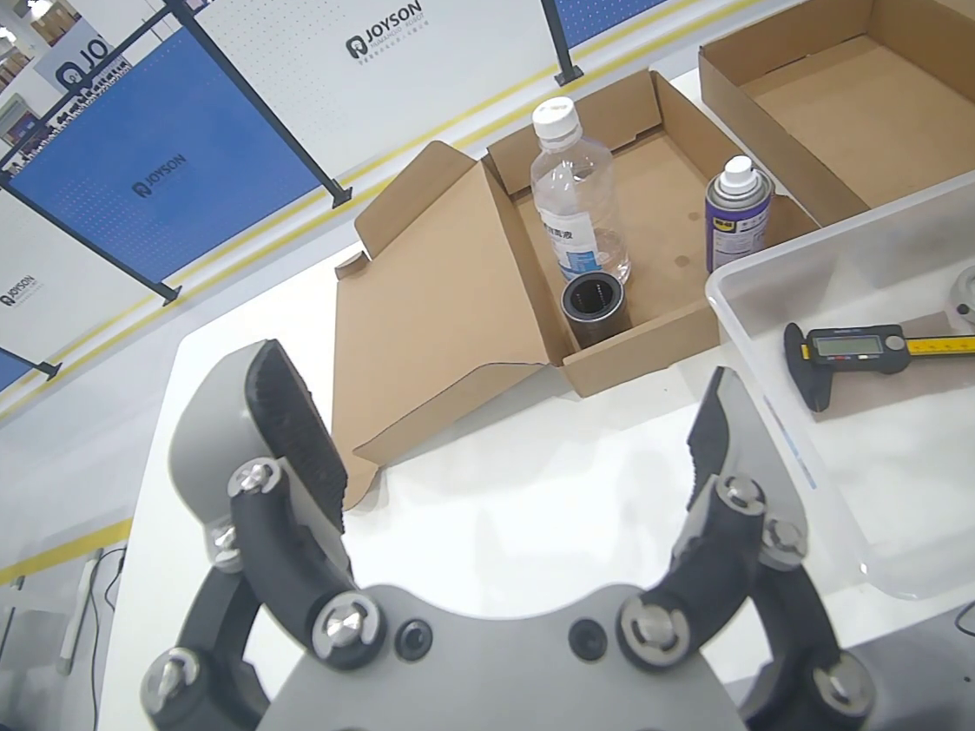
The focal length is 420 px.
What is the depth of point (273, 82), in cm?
201.4
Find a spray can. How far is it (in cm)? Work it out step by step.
Pixel: (737, 216)
Edge pixels: (705, 214), (769, 214)
Span in pixels = 769 - 705 = 64 px
Real span ≈ 4.4 cm
Distance from the camera = focal length * real span / span in pixels = 420 * 4.4 / 64 = 28.9 cm
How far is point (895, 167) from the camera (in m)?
0.355
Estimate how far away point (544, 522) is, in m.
0.329
